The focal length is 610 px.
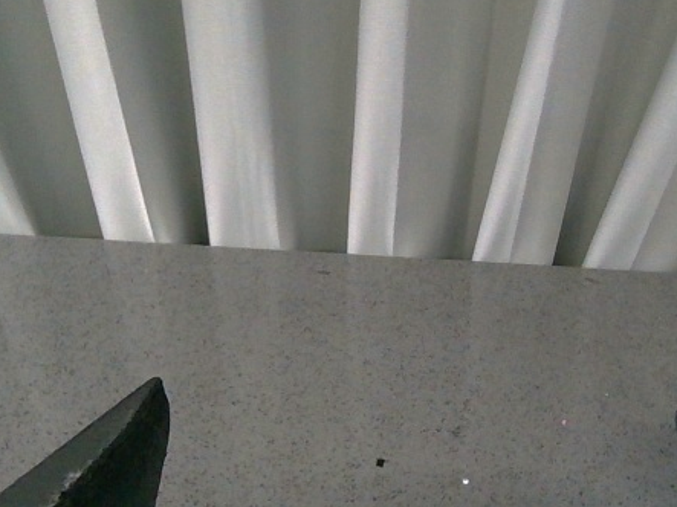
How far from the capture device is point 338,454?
1.404 feet

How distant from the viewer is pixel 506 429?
0.446m

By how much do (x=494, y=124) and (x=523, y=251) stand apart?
0.144 metres

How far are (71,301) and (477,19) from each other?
462mm

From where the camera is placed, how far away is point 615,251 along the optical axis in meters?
0.636

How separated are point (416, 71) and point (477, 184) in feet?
0.483

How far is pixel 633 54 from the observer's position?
0.546m

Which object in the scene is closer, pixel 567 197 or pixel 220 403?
pixel 220 403

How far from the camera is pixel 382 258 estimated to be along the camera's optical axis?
66.8cm

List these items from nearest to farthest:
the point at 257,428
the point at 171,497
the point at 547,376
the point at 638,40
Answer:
the point at 171,497 → the point at 257,428 → the point at 547,376 → the point at 638,40

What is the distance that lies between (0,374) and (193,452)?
0.633 ft

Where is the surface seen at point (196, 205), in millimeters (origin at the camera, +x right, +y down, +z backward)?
(-161, -54, -701)

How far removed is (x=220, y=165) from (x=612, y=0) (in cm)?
38.9

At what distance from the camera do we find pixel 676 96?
522mm

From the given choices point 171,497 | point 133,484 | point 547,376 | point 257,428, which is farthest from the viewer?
point 547,376

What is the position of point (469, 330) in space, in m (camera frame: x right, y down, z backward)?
(0.121, 0.071, -0.553)

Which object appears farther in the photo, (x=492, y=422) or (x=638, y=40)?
(x=638, y=40)

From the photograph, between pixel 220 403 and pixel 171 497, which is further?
pixel 220 403

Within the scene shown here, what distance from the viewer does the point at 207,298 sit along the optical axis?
598 millimetres

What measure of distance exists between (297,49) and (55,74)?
246mm

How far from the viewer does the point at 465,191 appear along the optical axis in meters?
0.647

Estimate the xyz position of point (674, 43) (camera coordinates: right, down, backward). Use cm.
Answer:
(28.7, -17.9, -51.2)

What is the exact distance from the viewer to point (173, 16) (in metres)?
0.578
